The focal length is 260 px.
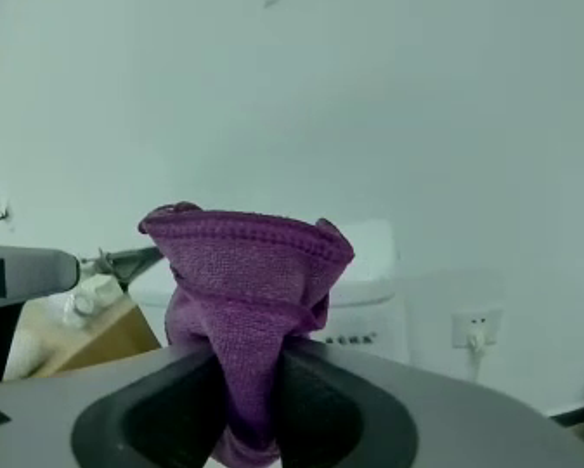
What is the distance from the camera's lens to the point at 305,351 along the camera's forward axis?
0.300ft

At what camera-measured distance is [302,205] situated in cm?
44.8

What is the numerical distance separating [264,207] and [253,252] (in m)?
0.387

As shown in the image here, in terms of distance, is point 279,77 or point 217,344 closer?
point 217,344

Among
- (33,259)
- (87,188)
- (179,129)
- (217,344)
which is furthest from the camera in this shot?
(87,188)

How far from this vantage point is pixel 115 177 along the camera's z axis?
563 millimetres

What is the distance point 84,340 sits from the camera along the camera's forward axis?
36.9 centimetres

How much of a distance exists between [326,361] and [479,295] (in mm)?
460

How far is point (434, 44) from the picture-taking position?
28.7cm

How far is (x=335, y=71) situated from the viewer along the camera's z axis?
34.1cm

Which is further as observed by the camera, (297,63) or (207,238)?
(297,63)

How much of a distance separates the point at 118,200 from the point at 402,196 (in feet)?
2.142

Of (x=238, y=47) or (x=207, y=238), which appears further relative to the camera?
(x=238, y=47)

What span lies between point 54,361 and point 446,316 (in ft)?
2.252

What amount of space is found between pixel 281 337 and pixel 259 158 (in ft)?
1.262

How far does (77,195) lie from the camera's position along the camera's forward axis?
2.123 ft

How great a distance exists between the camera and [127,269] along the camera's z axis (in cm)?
59.5

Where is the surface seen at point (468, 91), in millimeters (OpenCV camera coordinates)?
(248, -186, 299)

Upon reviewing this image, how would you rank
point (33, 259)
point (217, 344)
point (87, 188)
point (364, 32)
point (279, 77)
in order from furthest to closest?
point (87, 188), point (279, 77), point (364, 32), point (33, 259), point (217, 344)

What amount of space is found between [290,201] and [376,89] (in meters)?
0.227

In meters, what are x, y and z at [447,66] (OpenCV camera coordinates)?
(0.220, -0.219, 0.294)

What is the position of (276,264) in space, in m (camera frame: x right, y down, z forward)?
(-0.005, 0.011, 0.093)

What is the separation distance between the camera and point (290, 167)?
1.398 feet
